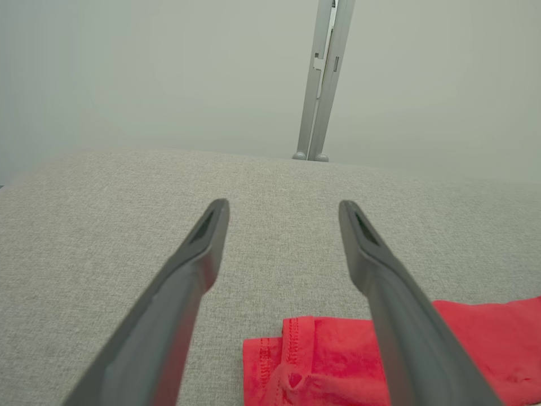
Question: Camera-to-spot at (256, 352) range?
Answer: 0.186 metres

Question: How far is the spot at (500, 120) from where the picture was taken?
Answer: 0.760 metres

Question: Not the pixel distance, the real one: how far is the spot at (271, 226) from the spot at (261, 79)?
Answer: 0.513 metres

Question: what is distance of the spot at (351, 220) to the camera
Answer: 0.093 metres

